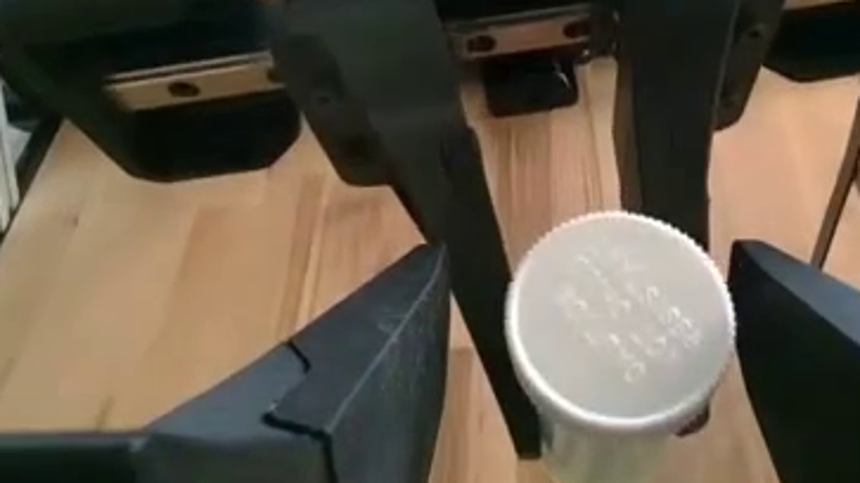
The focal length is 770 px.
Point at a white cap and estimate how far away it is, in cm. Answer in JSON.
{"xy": [621, 316], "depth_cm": 8.6}
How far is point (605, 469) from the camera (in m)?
0.09
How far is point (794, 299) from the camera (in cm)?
8.6
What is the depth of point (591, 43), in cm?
15.8
